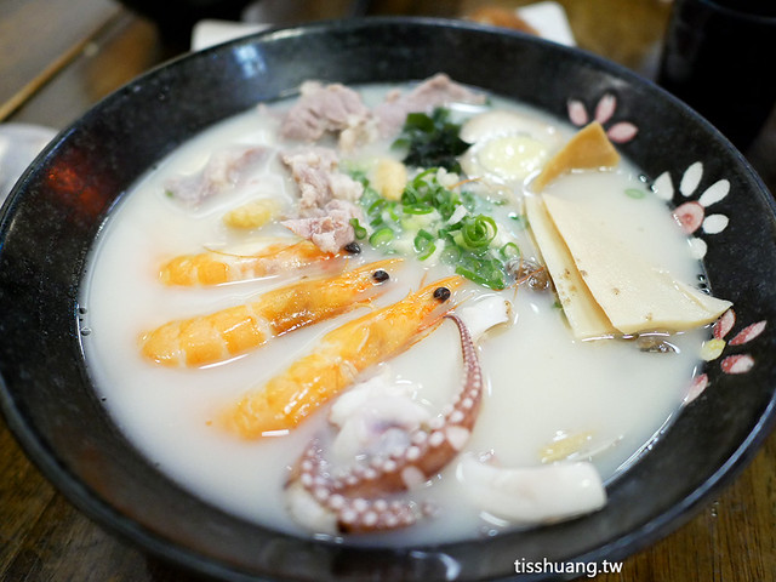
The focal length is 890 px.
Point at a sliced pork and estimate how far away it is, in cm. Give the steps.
Location: (422, 101)
Edges: (375, 115), (483, 93)
Span in the image = sqrt((483 - 375)^2 + (115 - 93)^2) = 110 px
Actual span: about 4.2 cm
Depth = focal length * actual span / span in the image = 890 * 4.2 / 110 = 34.0 cm
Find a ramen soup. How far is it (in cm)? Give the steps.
Location: (393, 313)
Edges: (87, 313), (718, 313)
Span in the image = 718 - 87 = 631 px
Actual span: about 18.7 cm
Depth = focal length * actual span / span in the image = 890 * 18.7 / 631 = 26.4 cm
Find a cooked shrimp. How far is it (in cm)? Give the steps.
Location: (262, 317)
Edges: (146, 355), (400, 261)
Span in the image = sqrt((400 - 146)^2 + (355 - 261)^2) = 271 px
Actual span: about 8.0 cm
Depth = focal length * actual span / span in the image = 890 * 8.0 / 271 = 26.3 cm
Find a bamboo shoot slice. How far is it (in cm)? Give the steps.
Location: (628, 278)
Edges: (543, 198), (696, 326)
Span in the image = sqrt((696 - 543)^2 + (326 - 198)^2) = 199 px
Actual span: about 5.9 cm
Depth = focal length * actual span / span in the image = 890 * 5.9 / 199 = 26.4 cm
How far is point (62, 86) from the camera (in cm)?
38.1
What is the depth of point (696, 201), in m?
0.287
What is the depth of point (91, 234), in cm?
28.6
